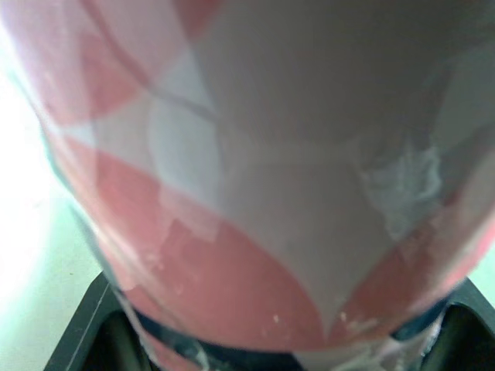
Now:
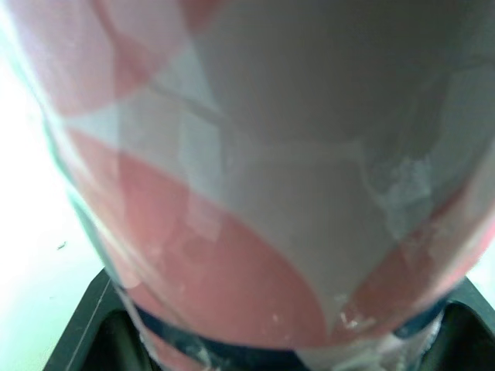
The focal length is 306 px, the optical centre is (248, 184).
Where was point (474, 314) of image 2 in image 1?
on the gripper
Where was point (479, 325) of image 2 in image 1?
on the gripper
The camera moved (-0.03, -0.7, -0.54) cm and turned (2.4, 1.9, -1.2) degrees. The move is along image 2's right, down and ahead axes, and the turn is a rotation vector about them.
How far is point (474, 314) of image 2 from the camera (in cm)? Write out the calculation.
Same point in image 1: it moves with the camera, so can't triangulate
Depth ~ 5.5 cm
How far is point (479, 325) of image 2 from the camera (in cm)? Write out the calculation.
Same point in image 1: it moves with the camera, so can't triangulate
Depth ~ 6.5 cm
